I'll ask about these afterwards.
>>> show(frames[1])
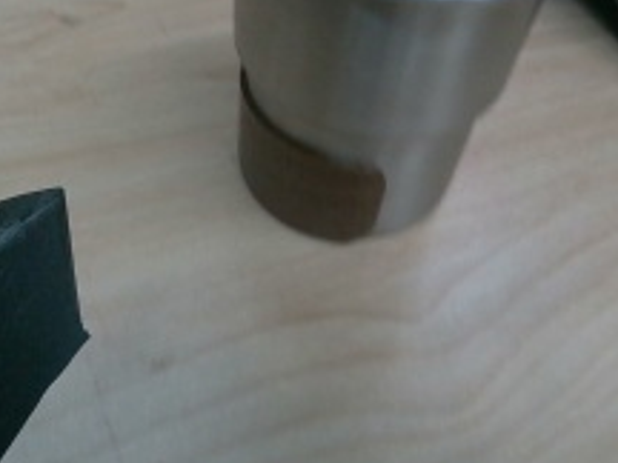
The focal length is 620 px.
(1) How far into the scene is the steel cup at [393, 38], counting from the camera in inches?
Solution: 5
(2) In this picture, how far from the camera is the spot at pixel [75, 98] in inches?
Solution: 8
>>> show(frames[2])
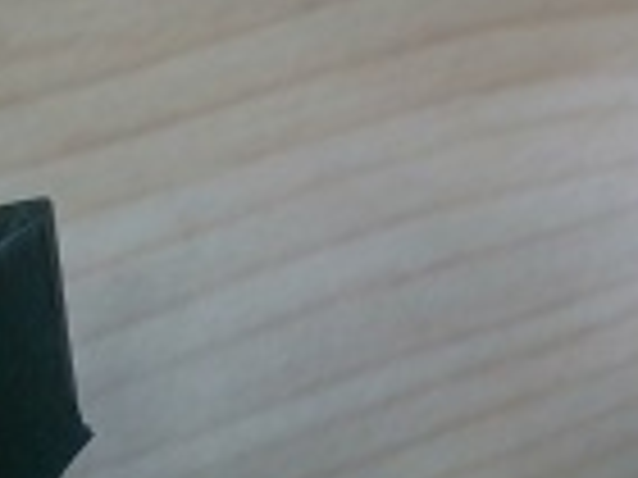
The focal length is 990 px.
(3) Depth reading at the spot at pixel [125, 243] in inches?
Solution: 5
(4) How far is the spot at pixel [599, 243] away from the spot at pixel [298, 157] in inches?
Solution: 2
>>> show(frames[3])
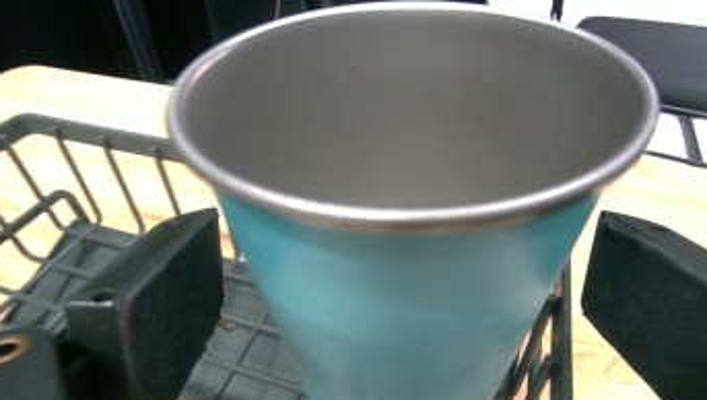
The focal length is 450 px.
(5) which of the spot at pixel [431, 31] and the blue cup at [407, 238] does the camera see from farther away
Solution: spot at pixel [431, 31]
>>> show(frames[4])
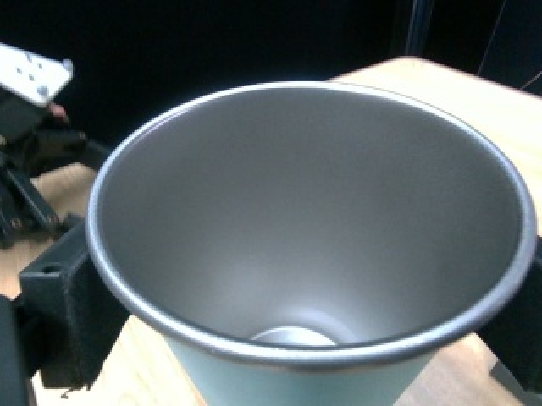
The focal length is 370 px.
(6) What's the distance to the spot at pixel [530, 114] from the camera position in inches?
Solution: 15
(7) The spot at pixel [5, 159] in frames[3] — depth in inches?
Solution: 14
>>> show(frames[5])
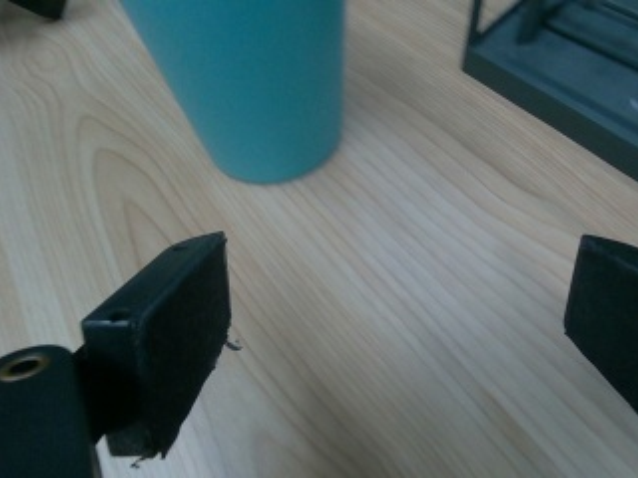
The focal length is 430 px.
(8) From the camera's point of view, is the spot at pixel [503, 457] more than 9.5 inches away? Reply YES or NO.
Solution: NO
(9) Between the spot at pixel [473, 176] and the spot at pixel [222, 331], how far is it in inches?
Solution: 5
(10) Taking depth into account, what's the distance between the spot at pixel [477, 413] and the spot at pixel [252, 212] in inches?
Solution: 4
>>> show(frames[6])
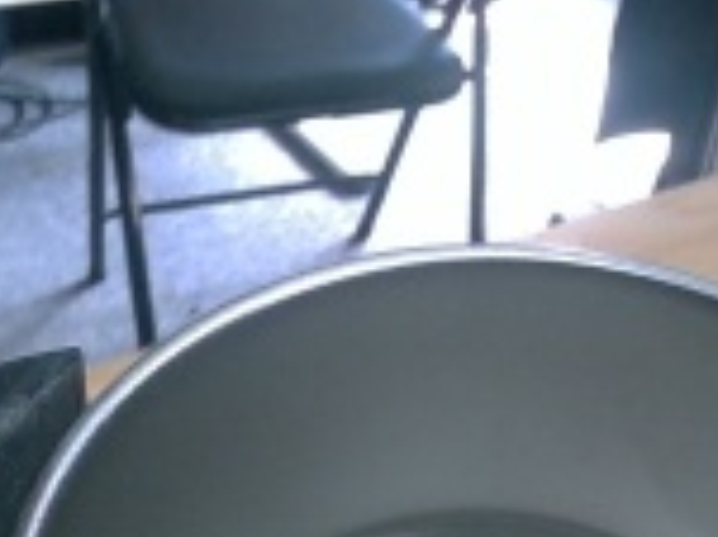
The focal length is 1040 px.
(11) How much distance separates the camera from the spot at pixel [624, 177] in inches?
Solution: 70
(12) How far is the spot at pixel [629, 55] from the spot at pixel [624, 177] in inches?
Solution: 12
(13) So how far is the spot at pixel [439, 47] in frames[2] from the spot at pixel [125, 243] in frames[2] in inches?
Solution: 2
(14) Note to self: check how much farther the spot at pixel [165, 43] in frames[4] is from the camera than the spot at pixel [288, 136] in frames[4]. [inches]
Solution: 31
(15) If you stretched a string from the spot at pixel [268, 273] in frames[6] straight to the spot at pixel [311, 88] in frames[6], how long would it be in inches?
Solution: 20
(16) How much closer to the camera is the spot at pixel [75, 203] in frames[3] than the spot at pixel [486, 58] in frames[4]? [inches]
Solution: 38
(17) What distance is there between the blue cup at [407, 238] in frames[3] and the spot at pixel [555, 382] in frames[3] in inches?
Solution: 3
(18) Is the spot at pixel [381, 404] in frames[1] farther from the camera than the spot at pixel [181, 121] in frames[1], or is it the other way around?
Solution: spot at pixel [181, 121] in frames[1]
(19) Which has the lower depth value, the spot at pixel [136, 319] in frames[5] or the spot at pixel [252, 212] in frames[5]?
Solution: spot at pixel [136, 319] in frames[5]
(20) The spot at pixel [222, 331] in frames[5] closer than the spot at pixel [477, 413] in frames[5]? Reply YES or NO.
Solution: YES
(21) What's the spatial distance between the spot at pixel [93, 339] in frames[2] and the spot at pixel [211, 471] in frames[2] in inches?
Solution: 1
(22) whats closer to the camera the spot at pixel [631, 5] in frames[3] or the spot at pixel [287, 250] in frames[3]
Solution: spot at pixel [287, 250] in frames[3]
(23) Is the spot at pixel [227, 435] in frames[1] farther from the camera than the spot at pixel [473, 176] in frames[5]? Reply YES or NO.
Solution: NO
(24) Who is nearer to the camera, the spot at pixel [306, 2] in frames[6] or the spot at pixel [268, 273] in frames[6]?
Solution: spot at pixel [306, 2] in frames[6]
